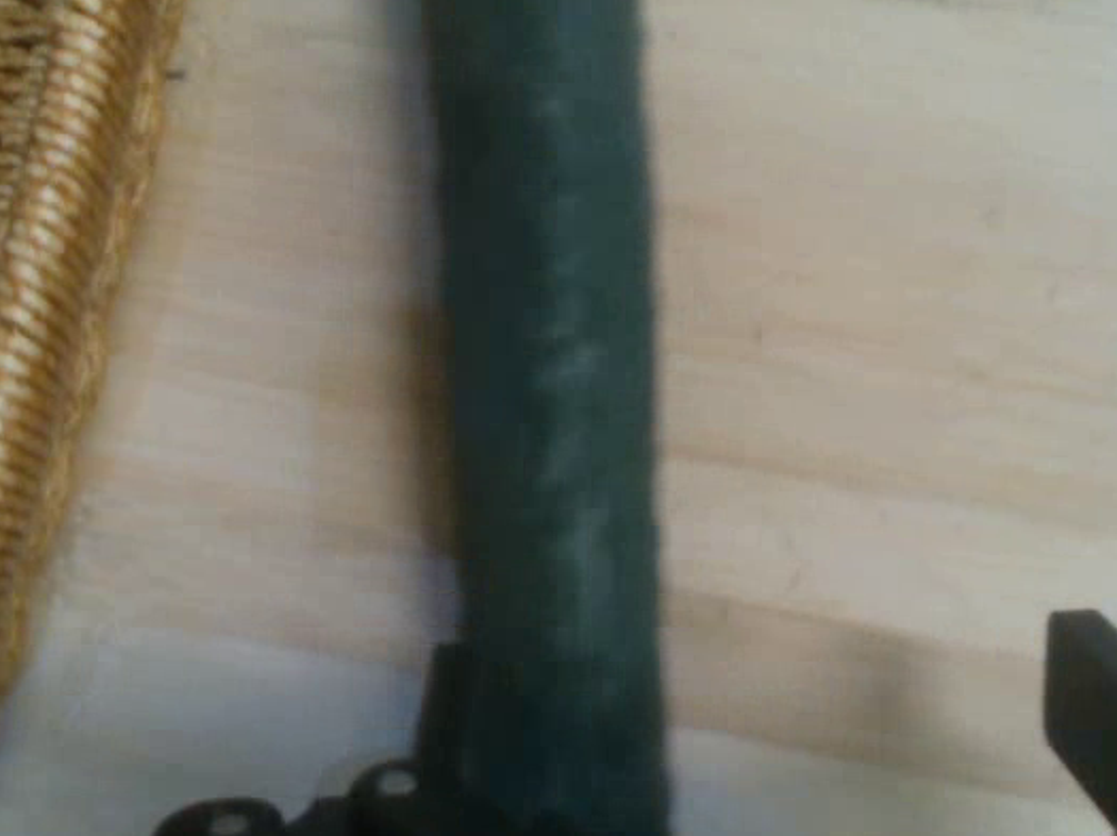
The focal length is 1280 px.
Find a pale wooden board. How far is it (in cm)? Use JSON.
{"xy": [932, 203], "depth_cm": 24.8}
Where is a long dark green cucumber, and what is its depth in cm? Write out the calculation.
Position in the image: (535, 37)
Endpoints: (451, 408), (651, 398)
Apparent size = √((651 - 451)² + (408 - 398)²) = 200 px
Real size ≈ 3.7 cm
Depth = focal length · real size / apparent size = 1280 · 3.7 / 200 = 23.7 cm
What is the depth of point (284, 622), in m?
0.244
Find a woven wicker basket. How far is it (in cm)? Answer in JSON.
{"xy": [1, 64], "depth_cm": 25.0}
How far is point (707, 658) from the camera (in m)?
0.239
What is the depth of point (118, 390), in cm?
25.1
